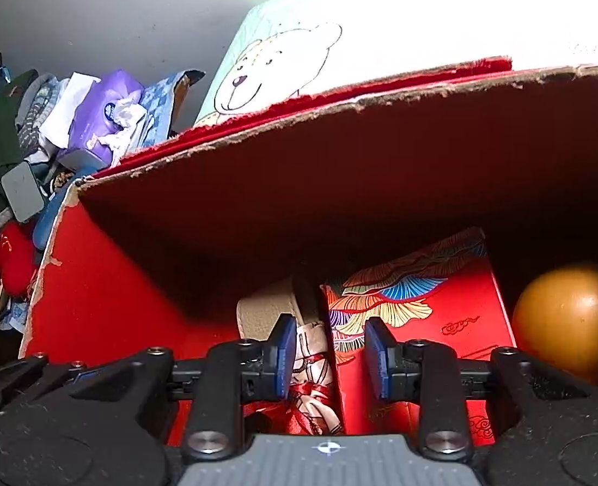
Give me the range from the camera to point (58, 30). -> It's roughly 23 inches from the lens.
Give me the range from the camera to point (205, 263). -> It's roughly 12 inches from the lens.
Give me the range from the camera to point (392, 206). -> It's roughly 7 inches from the lens.
